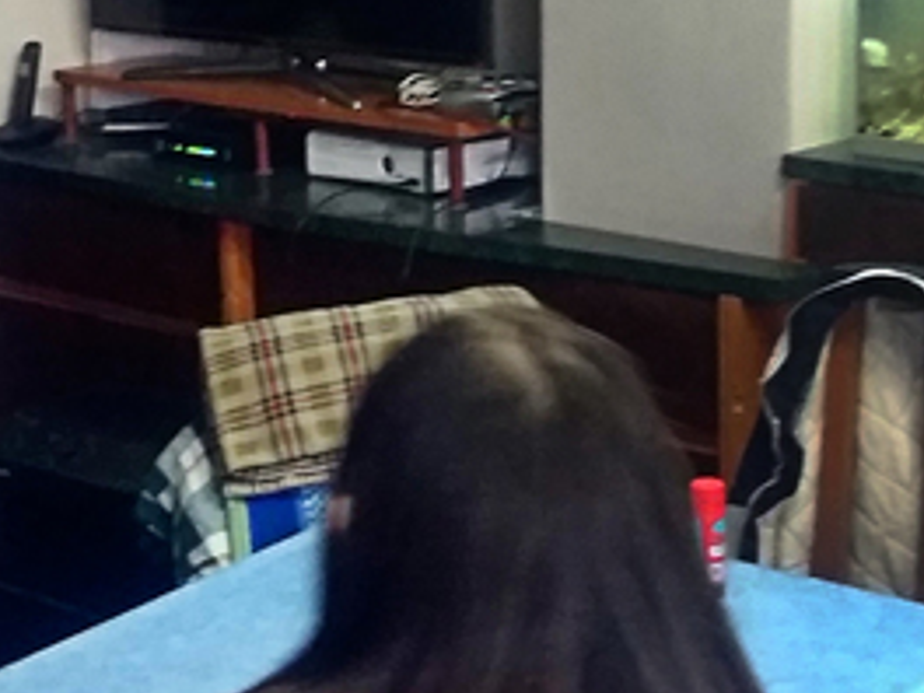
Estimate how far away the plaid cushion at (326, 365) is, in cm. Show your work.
Opposite edges: (201, 369), (539, 304)
Actual size across the view ~ 37.6 cm
Apparent size = sqrt((539 - 201)**2 + (369 - 304)**2) = 344 px
Focal length ~ 2090 px
Distance from the camera = focal length * actual size / apparent size = 2090 * 37.6 / 344 = 228.4 cm
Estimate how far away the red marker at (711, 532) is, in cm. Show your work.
Opposite edges: (707, 476), (712, 583)
Actual size across the view ~ 8.2 cm
Apparent size = sqrt((712 - 707)**2 + (583 - 476)**2) = 107 px
Distance from the camera = focal length * actual size / apparent size = 2090 * 8.2 / 107 = 160.2 cm
